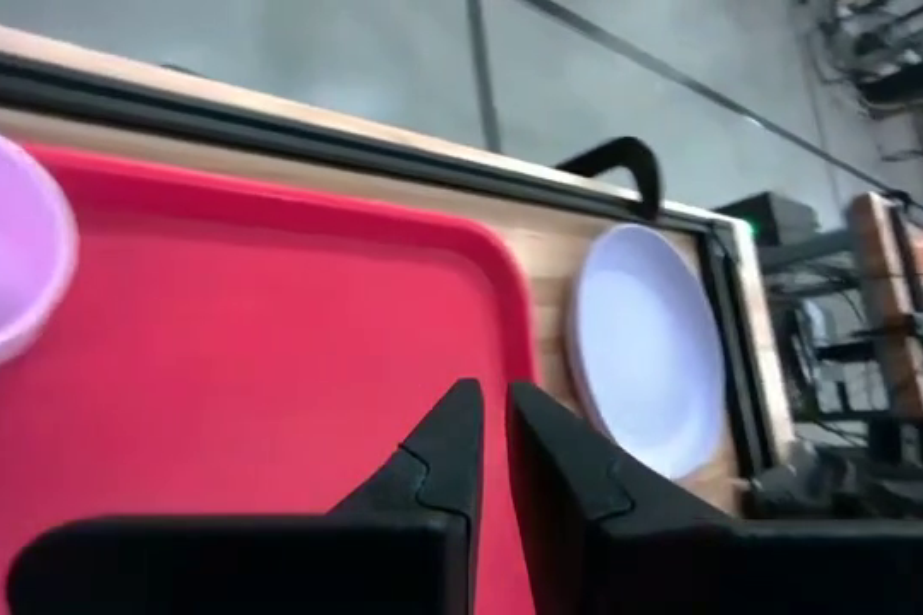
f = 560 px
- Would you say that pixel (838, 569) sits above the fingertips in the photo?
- no
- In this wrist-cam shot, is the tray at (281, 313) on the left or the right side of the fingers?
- left
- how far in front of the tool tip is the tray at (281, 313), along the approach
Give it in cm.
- 23.2 cm
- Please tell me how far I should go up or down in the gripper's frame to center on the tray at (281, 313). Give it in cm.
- 6.5 cm down
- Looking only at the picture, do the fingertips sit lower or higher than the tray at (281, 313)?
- lower
